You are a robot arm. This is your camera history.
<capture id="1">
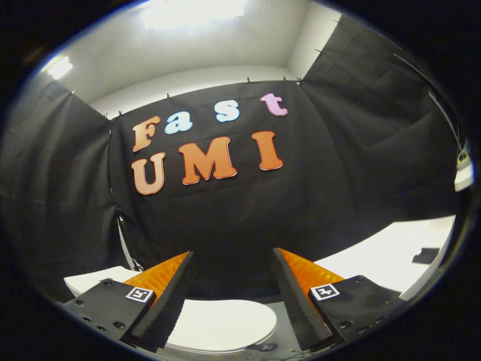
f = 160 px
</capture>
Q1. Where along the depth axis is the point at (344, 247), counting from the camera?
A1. It's roughly 1.040 meters from the lens.

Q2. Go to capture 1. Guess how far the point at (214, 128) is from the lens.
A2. Depth: 1.205 meters.

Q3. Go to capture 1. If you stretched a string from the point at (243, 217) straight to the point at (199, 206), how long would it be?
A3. Straight line: 0.322 meters.

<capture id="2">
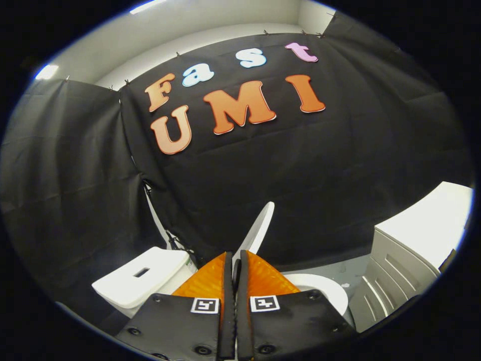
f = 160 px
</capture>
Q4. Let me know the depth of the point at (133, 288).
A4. Looks like 0.282 meters.

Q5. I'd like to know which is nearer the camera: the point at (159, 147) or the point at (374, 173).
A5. Going with the point at (374, 173).

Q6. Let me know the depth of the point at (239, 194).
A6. I'd say 1.048 meters.

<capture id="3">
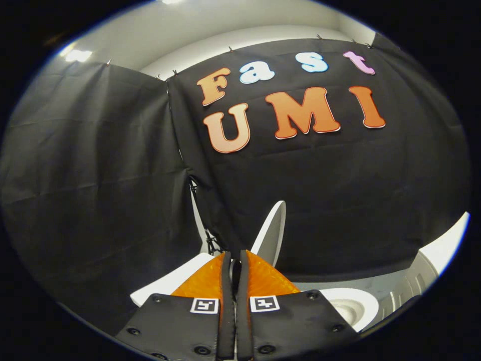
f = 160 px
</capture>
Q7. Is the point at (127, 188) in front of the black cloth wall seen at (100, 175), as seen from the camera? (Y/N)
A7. N

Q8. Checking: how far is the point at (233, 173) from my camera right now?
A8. The point at (233, 173) sits about 1.129 meters away.

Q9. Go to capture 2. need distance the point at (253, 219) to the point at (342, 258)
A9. It comes to 0.844 meters.

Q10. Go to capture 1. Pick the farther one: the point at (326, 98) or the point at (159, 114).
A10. I'd go with the point at (159, 114).

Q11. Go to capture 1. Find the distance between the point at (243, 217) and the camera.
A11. Around 1.097 meters.

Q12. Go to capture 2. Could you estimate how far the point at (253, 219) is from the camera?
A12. 1.071 meters.

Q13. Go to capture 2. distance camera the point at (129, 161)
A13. The camera is 1.098 meters from the point at (129, 161).

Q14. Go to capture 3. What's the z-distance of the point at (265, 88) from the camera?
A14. Roughly 0.900 meters from the viewpoint.

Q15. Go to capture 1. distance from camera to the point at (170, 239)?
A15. I'd say 1.115 meters.

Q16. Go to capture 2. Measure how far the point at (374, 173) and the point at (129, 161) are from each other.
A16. Roughly 1.807 meters.

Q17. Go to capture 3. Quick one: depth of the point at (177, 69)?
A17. Maybe 1.160 meters.

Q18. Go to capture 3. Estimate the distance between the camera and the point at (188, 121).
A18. Around 1.191 meters.

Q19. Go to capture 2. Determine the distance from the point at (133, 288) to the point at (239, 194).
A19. 0.853 meters or so.

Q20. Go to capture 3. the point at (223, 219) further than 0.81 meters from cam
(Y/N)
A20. Y

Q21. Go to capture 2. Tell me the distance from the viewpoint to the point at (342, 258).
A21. Somewhere near 0.987 meters.

